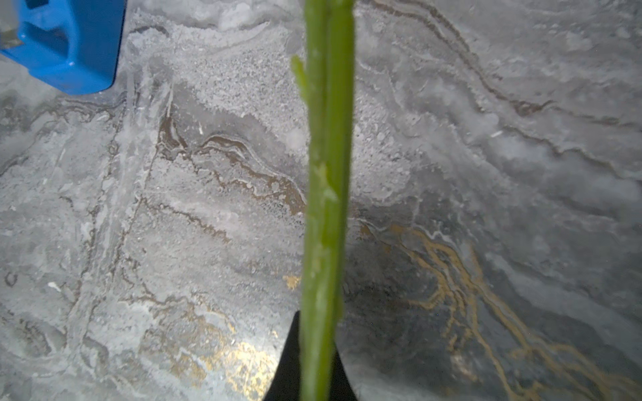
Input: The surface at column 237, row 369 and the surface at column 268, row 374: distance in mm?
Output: 19
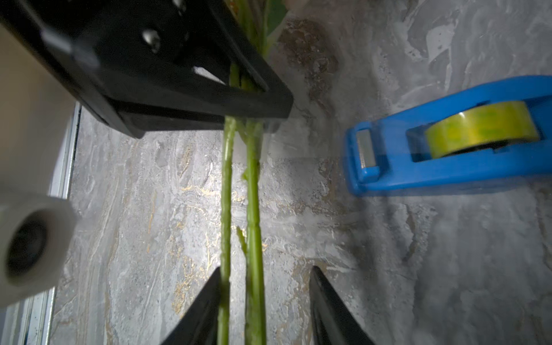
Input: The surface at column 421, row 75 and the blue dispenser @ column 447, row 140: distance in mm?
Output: 89
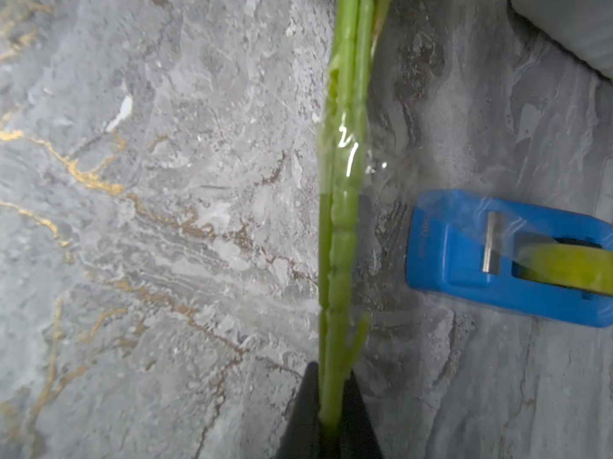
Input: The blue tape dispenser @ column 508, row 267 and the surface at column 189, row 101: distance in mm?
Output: 162
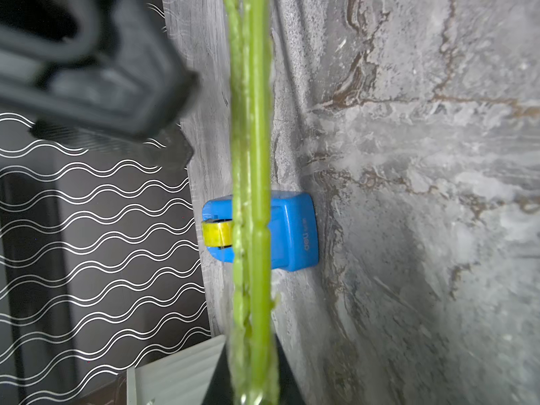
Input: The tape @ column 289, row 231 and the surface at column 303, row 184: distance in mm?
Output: 39
